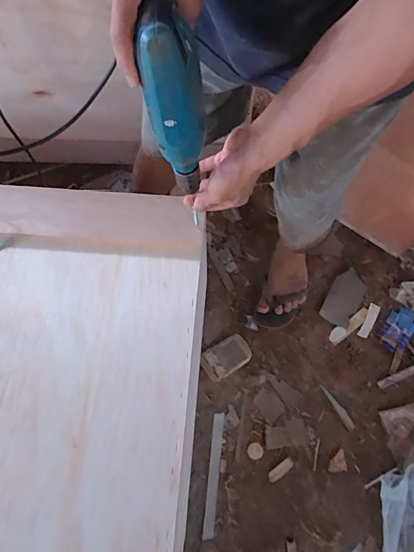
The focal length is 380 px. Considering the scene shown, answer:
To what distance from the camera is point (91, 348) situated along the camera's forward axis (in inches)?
21.62

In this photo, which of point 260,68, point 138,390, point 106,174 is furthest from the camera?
point 106,174

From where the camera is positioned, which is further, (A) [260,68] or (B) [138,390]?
(B) [138,390]

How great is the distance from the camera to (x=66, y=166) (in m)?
1.141

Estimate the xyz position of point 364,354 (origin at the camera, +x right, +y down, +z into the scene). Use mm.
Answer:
(402, 201, 978)

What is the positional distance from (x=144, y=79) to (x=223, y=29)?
14.7 centimetres

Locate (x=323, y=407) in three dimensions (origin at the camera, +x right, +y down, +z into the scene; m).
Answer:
(0.284, 0.321, 0.933)

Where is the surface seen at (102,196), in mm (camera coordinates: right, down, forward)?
(-166, -126, 606)

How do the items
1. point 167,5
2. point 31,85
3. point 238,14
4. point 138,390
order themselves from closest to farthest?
point 167,5 → point 238,14 → point 138,390 → point 31,85

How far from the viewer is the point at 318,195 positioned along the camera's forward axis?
0.558 metres

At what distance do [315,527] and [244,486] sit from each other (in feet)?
0.566

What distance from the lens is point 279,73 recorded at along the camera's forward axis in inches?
18.82

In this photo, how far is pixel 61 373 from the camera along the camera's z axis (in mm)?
536

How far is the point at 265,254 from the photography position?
105.5cm

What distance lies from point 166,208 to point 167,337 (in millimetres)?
201

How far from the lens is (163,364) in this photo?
53.9cm

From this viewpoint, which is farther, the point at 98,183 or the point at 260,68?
the point at 98,183

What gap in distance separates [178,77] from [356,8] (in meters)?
0.165

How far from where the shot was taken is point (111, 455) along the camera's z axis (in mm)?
499

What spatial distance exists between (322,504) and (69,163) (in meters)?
1.118

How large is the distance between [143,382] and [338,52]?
0.448 metres

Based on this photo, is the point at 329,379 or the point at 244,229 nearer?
the point at 329,379

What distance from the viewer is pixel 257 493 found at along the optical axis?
0.874 m
